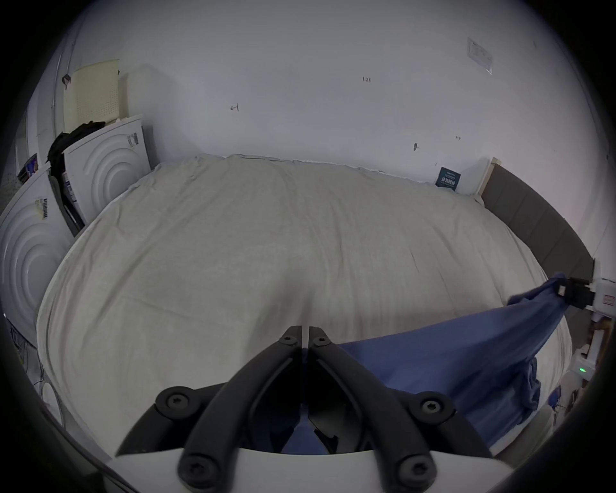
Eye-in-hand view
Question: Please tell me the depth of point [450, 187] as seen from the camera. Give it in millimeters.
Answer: Point [450, 187] sits about 917 mm away.

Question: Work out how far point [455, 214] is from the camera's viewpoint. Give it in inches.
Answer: Maybe 23.4 in.

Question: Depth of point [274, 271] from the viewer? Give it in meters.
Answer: The depth is 0.316 m.

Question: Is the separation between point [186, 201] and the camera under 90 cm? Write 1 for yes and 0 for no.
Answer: 1

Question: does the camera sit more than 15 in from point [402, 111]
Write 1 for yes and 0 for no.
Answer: 1

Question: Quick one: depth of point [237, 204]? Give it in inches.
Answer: 18.2 in from the camera.

